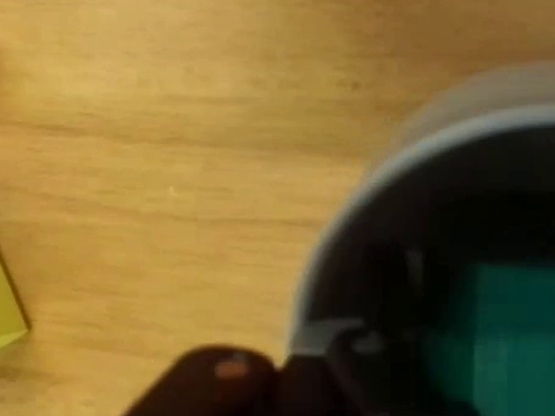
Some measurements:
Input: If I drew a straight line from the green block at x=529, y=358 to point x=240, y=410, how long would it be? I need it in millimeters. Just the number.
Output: 61
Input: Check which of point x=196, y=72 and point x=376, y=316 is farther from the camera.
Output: point x=196, y=72
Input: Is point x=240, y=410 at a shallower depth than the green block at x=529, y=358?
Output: yes
